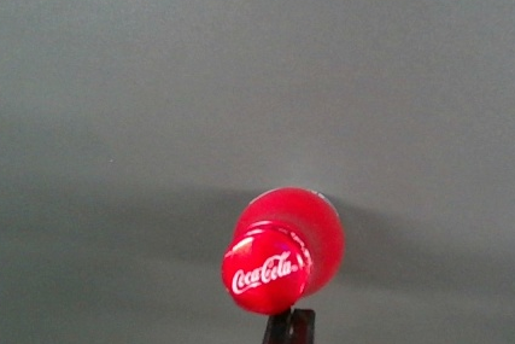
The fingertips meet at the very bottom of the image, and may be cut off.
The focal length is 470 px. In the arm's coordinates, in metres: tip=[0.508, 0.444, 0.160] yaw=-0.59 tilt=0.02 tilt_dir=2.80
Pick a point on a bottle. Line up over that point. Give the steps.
Bottle: pixel (284, 252)
Spot straight below the gripper: (308, 219)
Offset right in the picture: about 0.000 m
Offset up in the picture: about 0.028 m (measured in the arm's xy plane; from this camera angle, the point appears below the landing spot)
Picture right, in the arm's axes = (cos(yaw), sin(yaw)) = (cos(-0.59), sin(-0.59)) = (0.831, -0.556)
Picture up, in the arm's axes = (-sin(yaw), cos(yaw)) = (0.556, 0.831)
Move = offset right * picture right + offset up * picture up = 0.000 * (0.831, -0.556) + 0.028 * (0.556, 0.831) = (0.016, 0.023) m
Goal = tip + move = (0.508, 0.444) + (0.016, 0.023) = (0.524, 0.467) m
Length of the move = sqrt(0.016^2 + 0.023^2) = 0.028 m
Lined up already (within 0.02 m)? 0.028 >= 0.02, so no
